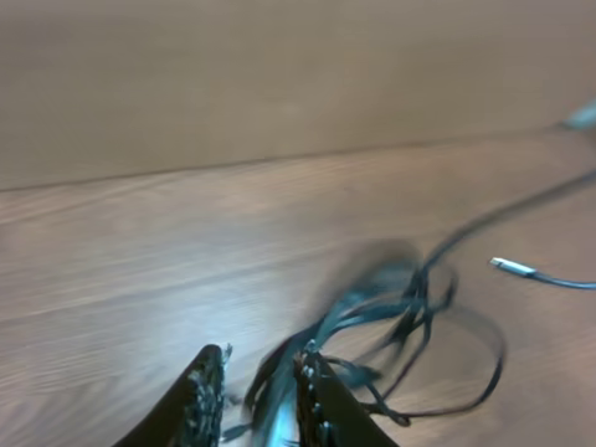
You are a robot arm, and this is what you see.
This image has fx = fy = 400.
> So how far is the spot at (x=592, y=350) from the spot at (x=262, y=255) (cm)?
Straight line: 54.8cm.
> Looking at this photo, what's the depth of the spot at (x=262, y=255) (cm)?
That's 55.7cm.
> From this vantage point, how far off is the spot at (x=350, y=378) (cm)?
That's 52.2cm.
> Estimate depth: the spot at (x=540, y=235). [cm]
It's 74.7cm away.
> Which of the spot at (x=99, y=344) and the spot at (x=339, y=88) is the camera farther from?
I'd go with the spot at (x=339, y=88).
